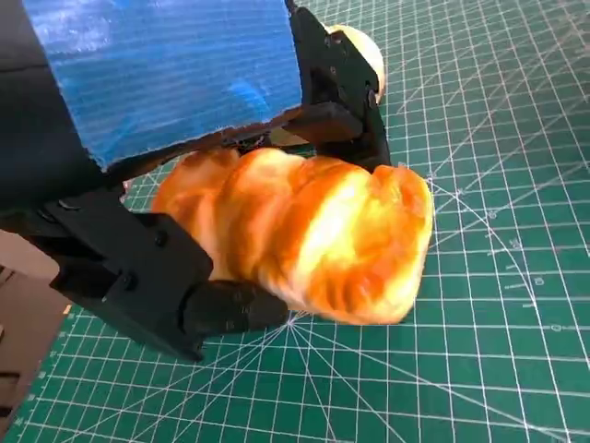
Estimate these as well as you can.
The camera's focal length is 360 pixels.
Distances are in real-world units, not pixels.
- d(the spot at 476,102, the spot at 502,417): 143 mm
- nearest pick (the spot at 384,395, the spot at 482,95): the spot at 384,395
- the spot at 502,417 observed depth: 105 mm
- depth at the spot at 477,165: 159 mm
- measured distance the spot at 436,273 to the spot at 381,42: 173 mm
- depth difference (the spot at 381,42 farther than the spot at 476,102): 59 mm
